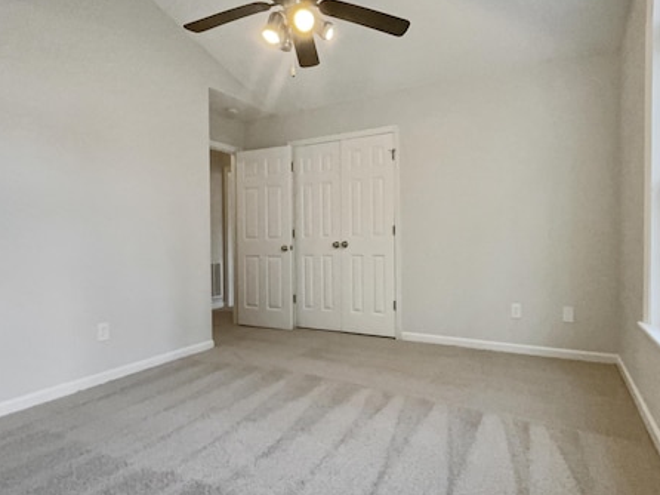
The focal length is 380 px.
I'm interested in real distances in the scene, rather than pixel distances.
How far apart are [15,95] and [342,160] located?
8.25 feet

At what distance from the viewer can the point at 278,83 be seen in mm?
3845

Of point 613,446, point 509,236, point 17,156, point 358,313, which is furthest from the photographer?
point 358,313

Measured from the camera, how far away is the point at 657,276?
6.01 ft

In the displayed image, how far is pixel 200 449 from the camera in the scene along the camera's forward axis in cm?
189

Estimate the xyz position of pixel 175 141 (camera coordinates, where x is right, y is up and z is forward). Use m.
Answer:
(-1.28, 0.90, 3.34)

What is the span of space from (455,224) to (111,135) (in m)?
2.82

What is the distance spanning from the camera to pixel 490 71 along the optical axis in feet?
10.4

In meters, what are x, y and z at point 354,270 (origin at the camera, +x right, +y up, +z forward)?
(0.28, -0.23, 3.96)

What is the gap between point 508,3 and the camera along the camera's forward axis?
8.30 feet

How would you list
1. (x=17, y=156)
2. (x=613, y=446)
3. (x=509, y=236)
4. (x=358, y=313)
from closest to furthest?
(x=613, y=446)
(x=17, y=156)
(x=509, y=236)
(x=358, y=313)

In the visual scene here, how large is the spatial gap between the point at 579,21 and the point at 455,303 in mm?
2366

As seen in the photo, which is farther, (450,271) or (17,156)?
(450,271)

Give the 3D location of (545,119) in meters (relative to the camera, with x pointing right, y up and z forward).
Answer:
(1.78, 1.06, 2.97)

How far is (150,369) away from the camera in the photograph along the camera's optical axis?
3108 millimetres

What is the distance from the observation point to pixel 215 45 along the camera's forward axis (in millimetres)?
3480

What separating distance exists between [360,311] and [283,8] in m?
2.80

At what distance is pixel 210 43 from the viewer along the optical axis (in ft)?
11.4

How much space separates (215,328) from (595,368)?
12.3 feet

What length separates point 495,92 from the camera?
3163 millimetres

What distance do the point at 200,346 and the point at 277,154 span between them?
2129mm

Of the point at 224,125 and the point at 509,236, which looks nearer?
the point at 509,236

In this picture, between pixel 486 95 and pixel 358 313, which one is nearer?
pixel 486 95
